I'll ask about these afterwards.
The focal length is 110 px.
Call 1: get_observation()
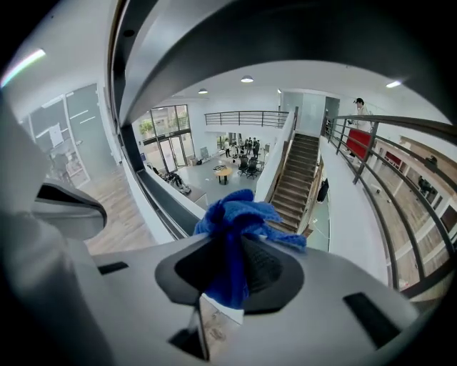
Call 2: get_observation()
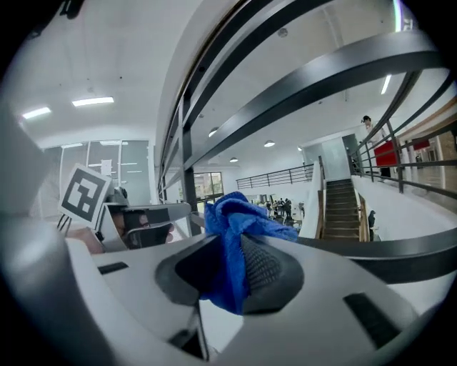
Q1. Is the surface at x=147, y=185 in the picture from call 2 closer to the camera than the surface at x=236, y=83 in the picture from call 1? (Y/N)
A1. Y.

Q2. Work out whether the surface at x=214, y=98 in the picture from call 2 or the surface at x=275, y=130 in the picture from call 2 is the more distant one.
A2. surface at x=275, y=130 in the picture from call 2

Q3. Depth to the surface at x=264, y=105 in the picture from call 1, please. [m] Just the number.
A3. 5.30

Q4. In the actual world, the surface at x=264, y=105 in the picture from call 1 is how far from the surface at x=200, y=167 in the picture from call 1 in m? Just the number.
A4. 6.10

